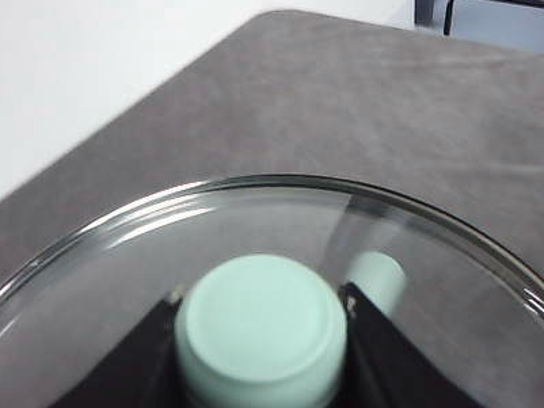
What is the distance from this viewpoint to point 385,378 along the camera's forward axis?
0.09 m

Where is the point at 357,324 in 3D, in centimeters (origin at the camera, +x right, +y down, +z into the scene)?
(1.4, 2.0, 10.4)

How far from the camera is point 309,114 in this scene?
2.224 feet

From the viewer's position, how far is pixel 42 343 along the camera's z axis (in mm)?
152

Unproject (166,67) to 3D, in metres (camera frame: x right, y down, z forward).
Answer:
(-0.131, -0.170, 0.750)

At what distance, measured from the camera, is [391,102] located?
0.69 meters

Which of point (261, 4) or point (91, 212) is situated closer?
point (91, 212)

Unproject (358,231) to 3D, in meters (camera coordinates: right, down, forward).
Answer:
(0.024, 0.007, 0.171)

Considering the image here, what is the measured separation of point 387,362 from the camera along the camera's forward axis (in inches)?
3.60

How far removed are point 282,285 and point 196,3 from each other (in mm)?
718

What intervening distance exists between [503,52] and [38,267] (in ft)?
2.33

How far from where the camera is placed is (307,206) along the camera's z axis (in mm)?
173

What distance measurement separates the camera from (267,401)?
0.09 meters

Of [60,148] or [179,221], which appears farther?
[60,148]

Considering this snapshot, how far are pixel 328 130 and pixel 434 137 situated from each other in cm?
10.8

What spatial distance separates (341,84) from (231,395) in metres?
0.66

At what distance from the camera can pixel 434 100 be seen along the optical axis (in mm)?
681

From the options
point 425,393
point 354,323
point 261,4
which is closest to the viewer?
point 425,393

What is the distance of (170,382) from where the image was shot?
0.328 ft

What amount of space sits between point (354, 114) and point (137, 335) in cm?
59.5

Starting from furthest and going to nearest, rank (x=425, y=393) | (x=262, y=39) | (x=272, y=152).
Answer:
1. (x=262, y=39)
2. (x=272, y=152)
3. (x=425, y=393)

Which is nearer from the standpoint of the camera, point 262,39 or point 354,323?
point 354,323
